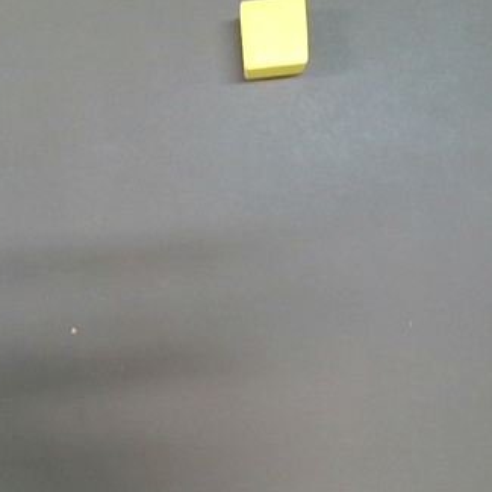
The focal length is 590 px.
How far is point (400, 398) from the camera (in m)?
0.549
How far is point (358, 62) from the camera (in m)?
0.483
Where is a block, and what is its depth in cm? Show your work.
Position in the image: (274, 35)
Endpoints: (239, 39), (307, 34)
Span in the image = √((307 - 239)² + (39 - 34)²) = 68 px
True span ≈ 5.1 cm
Depth = focal length × true span / span in the image = 590 × 5.1 / 68 = 44.2 cm
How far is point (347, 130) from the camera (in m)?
0.496
